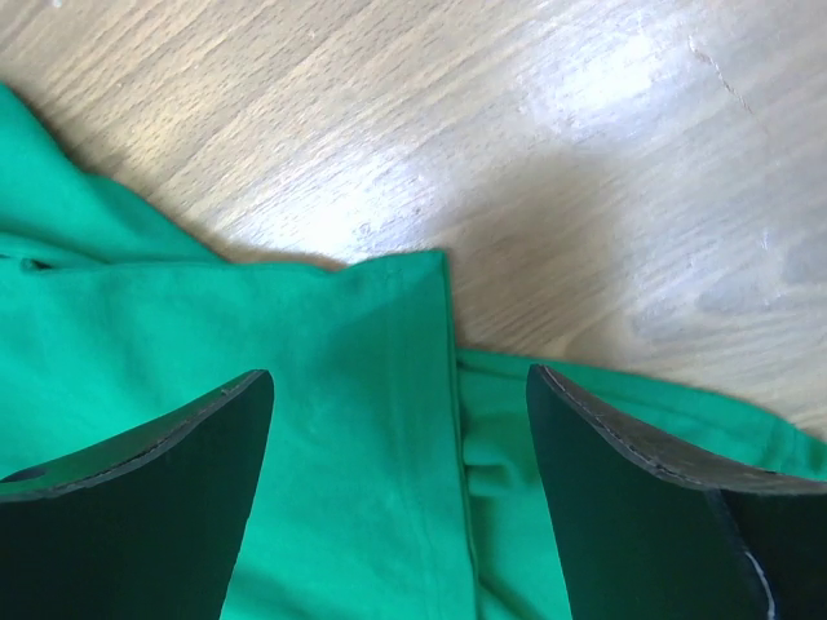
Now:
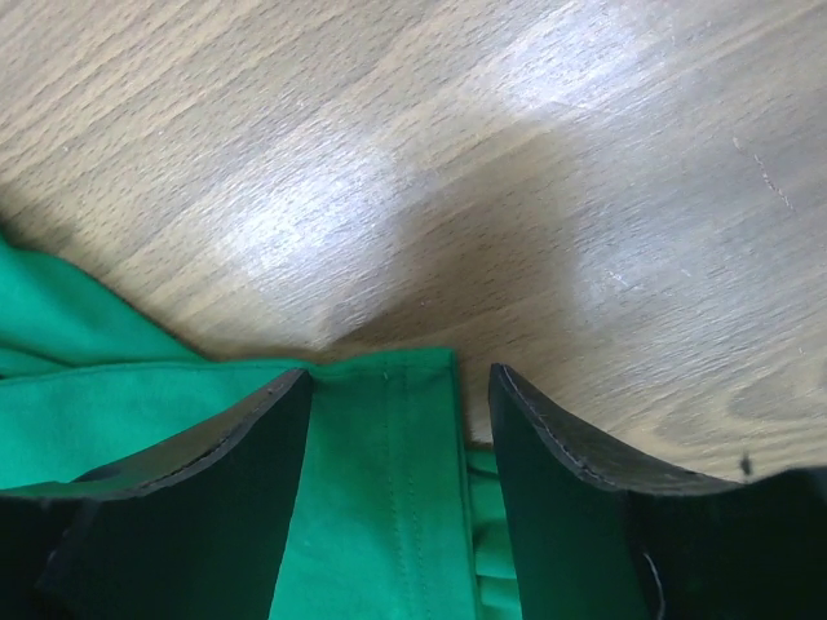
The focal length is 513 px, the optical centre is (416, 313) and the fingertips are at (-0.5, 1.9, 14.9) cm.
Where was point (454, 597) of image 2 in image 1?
[442, 481]
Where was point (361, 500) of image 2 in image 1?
[361, 389]
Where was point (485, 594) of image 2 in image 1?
[472, 484]
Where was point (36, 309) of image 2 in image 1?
[94, 219]
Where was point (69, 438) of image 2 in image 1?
[113, 324]
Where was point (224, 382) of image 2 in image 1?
[245, 281]
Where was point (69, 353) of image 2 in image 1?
[116, 253]
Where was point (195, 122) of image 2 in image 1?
[225, 55]
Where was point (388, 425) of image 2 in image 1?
[386, 318]
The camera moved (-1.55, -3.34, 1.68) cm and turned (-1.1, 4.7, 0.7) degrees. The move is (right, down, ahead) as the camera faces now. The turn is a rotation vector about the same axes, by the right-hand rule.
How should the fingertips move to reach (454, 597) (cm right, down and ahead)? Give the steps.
In image 1: (442, 481)
Lens distortion: small
Without the rotation = (442, 481) rotated by (1.1, -4.7, -0.7) degrees = (402, 470)
Parallax in y = 470 − 597 = -127 px
Pixels from centre = 470 − 313 = 157 px
Depth = (focal length × move down − pixels from centre × move ahead) / parallax = (513 × (-3.34) − 157 × 1.68) / (-127) = (-1713.42 − 263.76) / (-127) = -1977.18 / (-127) = 15.6 cm
Right of the camera = (x − centre x) × depth / focal length = (454 − 416) × 15.6 / 513 = 1.2 cm
Down from the camera = (y − centre y) × depth / focal length = (597 − 313) × 15.6 / 513 = 8.6 cm
From the fingertips = (right, down, depth) − fingertips = (1.2, 8.6, 15.6) − (-0.5, 1.9, 14.9) = (1.7, 6.7, 0.7) cm
Between the fingers? no
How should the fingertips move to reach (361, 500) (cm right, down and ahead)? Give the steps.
In image 1: (361, 389)
Lens distortion: small
Without the rotation = (361, 389) rotated by (1.1, -4.7, -0.7) degrees = (319, 381)
Parallax in y = 381 − 500 = -119 px
Pixels from centre = 381 − 313 = 68 px
Depth = (focal length × move down − pixels from centre × move ahead) / parallax = (513 × (-3.34) − 68 × 1.68) / (-119) = (-1713.42 − 114.24) / (-119) = -1827.66 / (-119) = 15.4 cm
Right of the camera = (x − centre x) × depth / focal length = (361 − 416) × 15.4 / 513 = -1.7 cm
Down from the camera = (y − centre y) × depth / focal length = (500 − 313) × 15.4 / 513 = 5.6 cm
From the fingertips = (right, down, depth) − fingertips = (-1.7, 5.6, 15.4) − (-0.5, 1.9, 14.9) = (-1.2, 3.7, 0.5) cm
Between the fingers? no
